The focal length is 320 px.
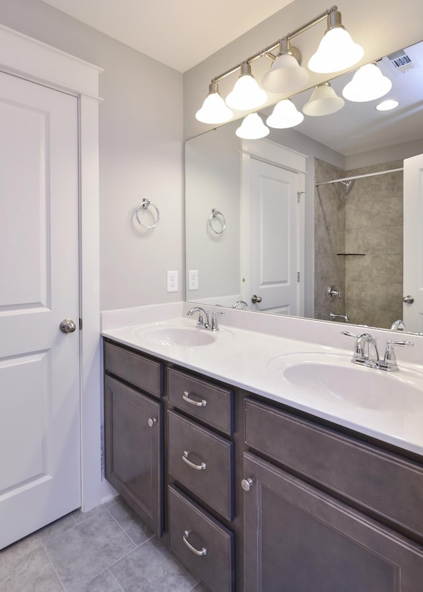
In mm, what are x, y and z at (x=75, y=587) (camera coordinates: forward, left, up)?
(1198, 513, -1097)

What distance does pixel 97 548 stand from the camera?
137cm

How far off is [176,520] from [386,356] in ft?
3.13

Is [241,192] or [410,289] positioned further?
[241,192]

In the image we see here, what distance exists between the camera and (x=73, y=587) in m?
1.20

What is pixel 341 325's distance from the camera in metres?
1.29

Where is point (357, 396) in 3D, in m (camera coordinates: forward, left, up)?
(1.02, -0.47, -0.32)

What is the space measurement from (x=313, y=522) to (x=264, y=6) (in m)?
1.92

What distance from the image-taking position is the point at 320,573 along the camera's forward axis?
0.76 metres

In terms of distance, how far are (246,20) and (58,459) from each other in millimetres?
2232

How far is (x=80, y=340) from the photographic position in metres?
1.55

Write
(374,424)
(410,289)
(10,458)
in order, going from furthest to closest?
(10,458) > (410,289) > (374,424)

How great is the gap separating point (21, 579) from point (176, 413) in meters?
0.90

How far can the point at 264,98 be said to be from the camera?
1490 millimetres

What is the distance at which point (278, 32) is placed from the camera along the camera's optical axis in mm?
1416

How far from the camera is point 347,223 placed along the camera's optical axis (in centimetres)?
129

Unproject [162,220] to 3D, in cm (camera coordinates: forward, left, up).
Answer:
(185, 29, 44)

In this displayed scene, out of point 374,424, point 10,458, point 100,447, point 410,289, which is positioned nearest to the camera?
point 374,424

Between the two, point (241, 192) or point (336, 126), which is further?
point (241, 192)

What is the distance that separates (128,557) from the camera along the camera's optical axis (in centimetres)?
133

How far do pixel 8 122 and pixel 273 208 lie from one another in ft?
3.96

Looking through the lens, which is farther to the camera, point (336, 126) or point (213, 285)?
point (213, 285)

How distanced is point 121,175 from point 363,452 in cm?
158
